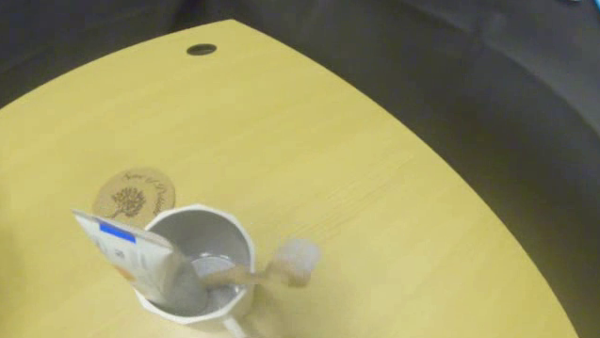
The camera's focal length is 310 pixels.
Comparing how far the spot at pixel (256, 158) and the spot at pixel (166, 227) are from the camera, the nearer is the spot at pixel (166, 227).
From the lens, the spot at pixel (375, 277) is about 27 centimeters away.
The spot at pixel (375, 277) lies at a distance from the spot at pixel (182, 132) of about 30 centimeters.
